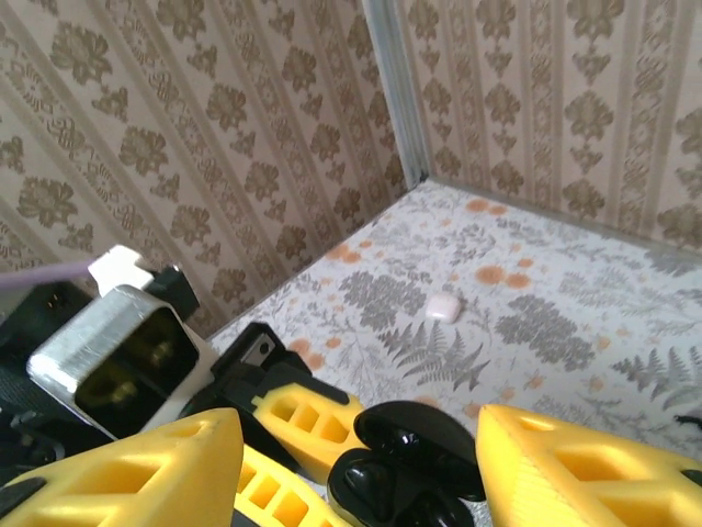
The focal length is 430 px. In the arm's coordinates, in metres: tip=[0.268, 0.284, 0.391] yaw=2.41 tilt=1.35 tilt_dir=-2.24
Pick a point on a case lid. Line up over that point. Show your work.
Case lid: pixel (412, 433)
Going straight down, the gripper lands at: (411, 525)
Error right in the image ≈ 0.006 m
Error up in the image ≈ 0.020 m
Image right, in the arm's axes = (cos(yaw), sin(yaw)) = (cos(2.41), sin(2.41)) = (-0.744, 0.668)
Image up, in the arm's axes = (-sin(yaw), cos(yaw)) = (-0.668, -0.744)
Move = error right × image right + error up × image up = 0.006 × (-0.744, 0.668) + 0.020 × (-0.668, -0.744) = (-0.018, -0.011) m
New position = tip + move = (0.268, 0.284) + (-0.018, -0.011) = (0.250, 0.273) m
Distance to move = √((-0.018)² + (-0.011)²) = 0.021 m
Lined up already (within 0.02 m)? 0.021 ≥ 0.02, so no
